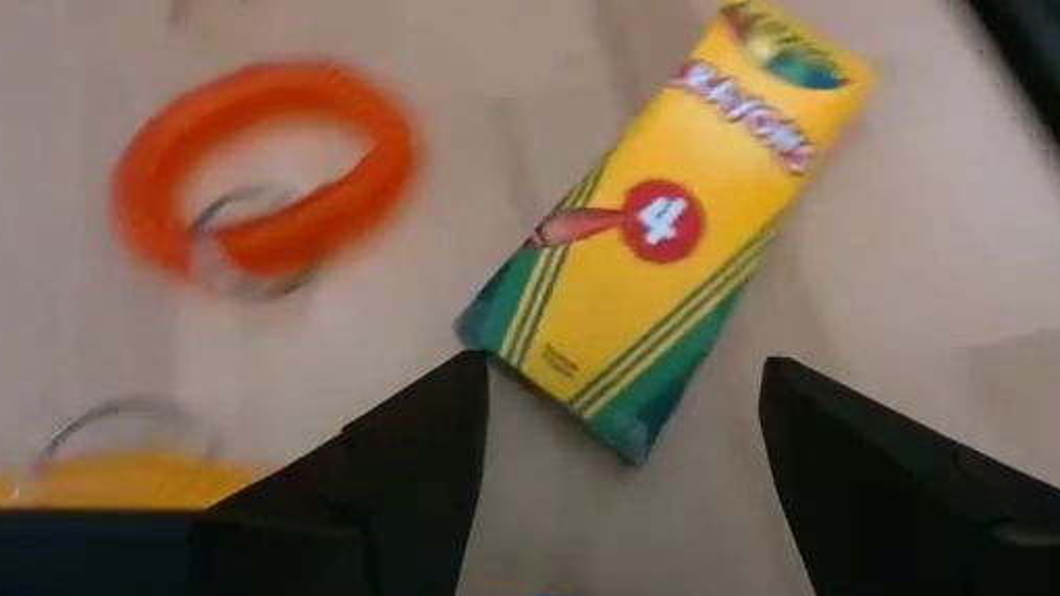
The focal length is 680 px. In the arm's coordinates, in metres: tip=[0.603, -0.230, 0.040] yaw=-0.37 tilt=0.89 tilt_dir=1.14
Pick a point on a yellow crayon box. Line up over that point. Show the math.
Yellow crayon box: pixel (666, 225)
Spot straight below the gripper: (618, 381)
Offset right in the image ≈ 0.009 m
Offset up in the image ≈ 0.027 m
Image right, in the arm's axes = (cos(yaw), sin(yaw)) = (cos(-0.37), sin(-0.37)) = (0.932, -0.362)
Image up, in the arm's axes = (-sin(yaw), cos(yaw)) = (0.362, 0.932)
Move = offset right × image right + offset up × image up = 0.009 × (0.932, -0.362) + 0.027 × (0.362, 0.932) = (0.018, 0.022) m
Target = tip + move = (0.603, -0.230) + (0.018, 0.022) = (0.621, -0.208) m
Distance to move = √(0.018² + 0.022²) = 0.028 m
Lined up to begin with (within 0.02 m)? 0.028 ≥ 0.02, so no
